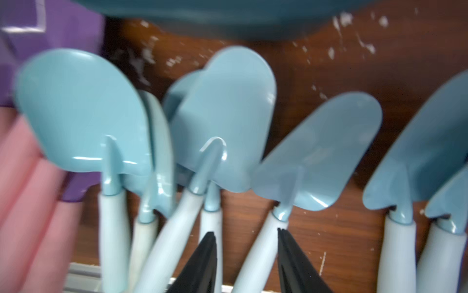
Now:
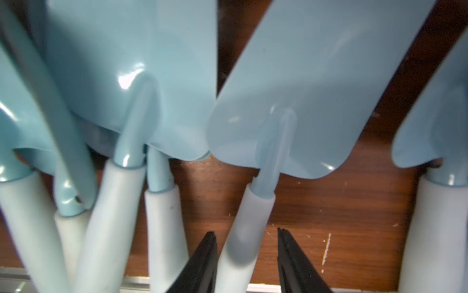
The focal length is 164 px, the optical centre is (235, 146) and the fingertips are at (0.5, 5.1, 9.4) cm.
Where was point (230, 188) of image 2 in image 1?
[256, 212]
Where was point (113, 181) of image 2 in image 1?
[187, 201]
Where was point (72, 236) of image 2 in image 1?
[143, 237]
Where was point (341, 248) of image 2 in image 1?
[333, 265]
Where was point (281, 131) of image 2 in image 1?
[295, 179]
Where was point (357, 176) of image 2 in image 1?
[344, 211]
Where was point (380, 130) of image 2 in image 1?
[359, 182]
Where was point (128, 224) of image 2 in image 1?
[187, 232]
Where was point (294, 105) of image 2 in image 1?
[302, 163]
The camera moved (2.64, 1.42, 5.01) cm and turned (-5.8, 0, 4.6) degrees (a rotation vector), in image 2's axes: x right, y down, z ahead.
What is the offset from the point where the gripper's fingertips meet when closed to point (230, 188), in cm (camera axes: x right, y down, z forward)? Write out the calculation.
Match in image 1: (256, 212)
Lens distortion: small
Corrected for the turn = (256, 212) rotated by (5.8, 0, -4.6) degrees = (260, 192)
Shift in x = 260 - 230 = 30 px
Pixels from centre = 260 - 235 = 25 px
Depth = (focal length · move right - pixels from centre · move ahead) / shift = (164 · 2.64 - 25 · 5.01) / 30 = (432.96 - 125.25) / 30 = 307.71 / 30 = 10.3 cm
Right of the camera = (x - centre x) · depth / focal length = (230 - 235) · 10.3 / 164 = -0.3 cm
Down from the camera = (y - centre y) · depth / focal length = (188 - 146) · 10.3 / 164 = 2.6 cm
From the fingertips = (right, down, depth) - fingertips = (-0.3, 2.6, 10.3) - (0.5, 5.1, 9.4) = (-0.8, -2.5, 0.9) cm
Would the fingertips close on that exact spot? no
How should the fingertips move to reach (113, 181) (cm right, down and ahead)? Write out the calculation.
Match in image 1: (187, 201)
Lens distortion: small
Corrected for the turn = (187, 201) rotated by (5.8, 0, -4.6) degrees = (192, 187)
Shift in x = 192 - 113 = 79 px
Pixels from centre = 192 - 235 = -43 px
Depth = (focal length · move right - pixels from centre · move ahead) / shift = (164 · 2.64 - (-43) · 5.01) / 79 = (432.96 - (-215.43)) / 79 = 648.39 / 79 = 8.2 cm
Right of the camera = (x - centre x) · depth / focal length = (113 - 235) · 8.2 / 164 = -6.1 cm
Down from the camera = (y - centre y) · depth / focal length = (181 - 146) · 8.2 / 164 = 1.8 cm
From the fingertips = (right, down, depth) - fingertips = (-6.1, 1.8, 8.2) - (0.5, 5.1, 9.4) = (-6.6, -3.3, -1.2) cm
Would the fingertips close on that exact spot? no
